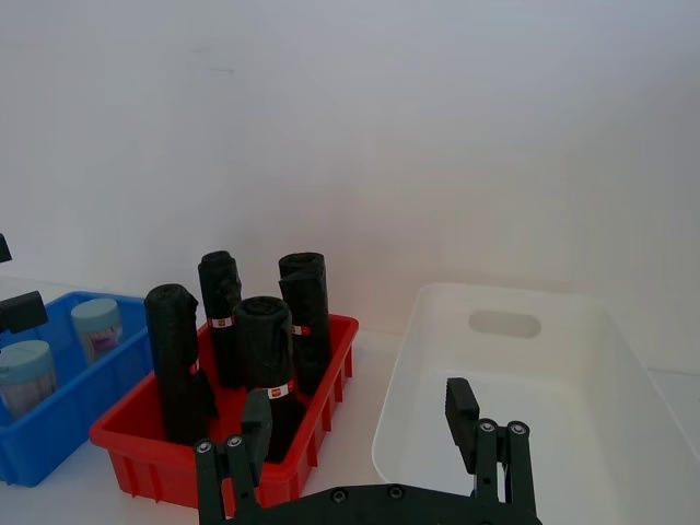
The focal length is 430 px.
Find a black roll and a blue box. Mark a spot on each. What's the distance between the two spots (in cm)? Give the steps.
Black roll: at (188, 404), depth ≈ 39.5 cm
Blue box: at (47, 434), depth ≈ 38.3 cm
Difference across the image ≈ 12.5 cm
Depth difference = 39.5 − 38.3 = 1.2 cm
Straight-line distance = √(difference across the image² + depth difference²) = √(12.5² + 1.2²) = 12.6 cm
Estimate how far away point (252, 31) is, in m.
0.52
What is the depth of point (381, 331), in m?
0.62
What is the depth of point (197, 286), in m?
0.68
